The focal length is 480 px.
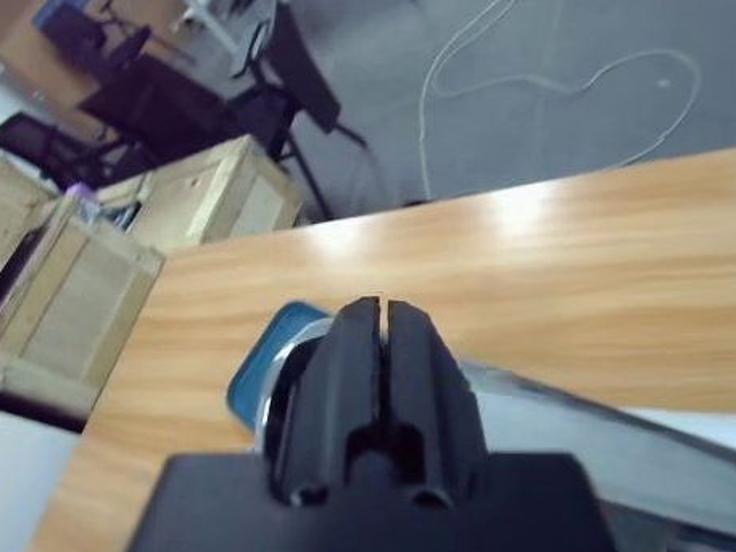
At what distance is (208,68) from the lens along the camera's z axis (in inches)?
146.80

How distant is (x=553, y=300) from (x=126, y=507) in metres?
0.60

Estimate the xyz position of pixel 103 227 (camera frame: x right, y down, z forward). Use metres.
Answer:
(-0.592, -0.106, 1.098)

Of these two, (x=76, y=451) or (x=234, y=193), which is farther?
(x=234, y=193)

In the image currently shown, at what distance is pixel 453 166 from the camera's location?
1859mm

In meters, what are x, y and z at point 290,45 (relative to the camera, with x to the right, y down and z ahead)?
(-0.253, -0.748, 1.684)

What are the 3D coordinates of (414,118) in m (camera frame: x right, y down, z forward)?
(0.202, -0.673, 2.172)

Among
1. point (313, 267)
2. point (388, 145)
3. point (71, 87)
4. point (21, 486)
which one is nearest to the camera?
point (313, 267)

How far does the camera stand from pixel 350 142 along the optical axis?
7.709ft

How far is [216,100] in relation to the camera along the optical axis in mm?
1629

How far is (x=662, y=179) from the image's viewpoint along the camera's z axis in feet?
1.52

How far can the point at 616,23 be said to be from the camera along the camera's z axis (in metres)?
1.81

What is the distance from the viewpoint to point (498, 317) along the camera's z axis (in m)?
0.47

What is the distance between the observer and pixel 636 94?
5.180 feet

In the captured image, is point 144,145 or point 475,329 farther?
point 144,145

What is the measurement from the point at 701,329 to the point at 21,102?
461.1 cm

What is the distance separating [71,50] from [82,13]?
0.919 ft

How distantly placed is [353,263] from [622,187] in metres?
0.32

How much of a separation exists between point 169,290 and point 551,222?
26.04 inches

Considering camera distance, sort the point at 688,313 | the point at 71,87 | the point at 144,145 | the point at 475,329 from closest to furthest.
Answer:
the point at 688,313
the point at 475,329
the point at 144,145
the point at 71,87

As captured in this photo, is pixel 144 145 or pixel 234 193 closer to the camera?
pixel 234 193

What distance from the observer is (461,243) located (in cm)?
55.5

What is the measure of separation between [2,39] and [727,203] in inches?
176.53
